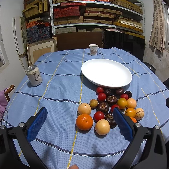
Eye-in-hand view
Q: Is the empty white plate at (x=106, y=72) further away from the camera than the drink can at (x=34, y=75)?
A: yep
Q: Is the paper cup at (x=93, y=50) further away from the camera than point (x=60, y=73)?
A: yep
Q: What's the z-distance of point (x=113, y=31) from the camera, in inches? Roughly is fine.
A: ~44 in
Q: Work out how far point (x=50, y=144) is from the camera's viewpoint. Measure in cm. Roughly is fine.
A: ~15 cm
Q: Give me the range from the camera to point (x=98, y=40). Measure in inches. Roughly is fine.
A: ~51 in
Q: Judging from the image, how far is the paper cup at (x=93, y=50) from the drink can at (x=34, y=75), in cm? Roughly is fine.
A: ~46 cm
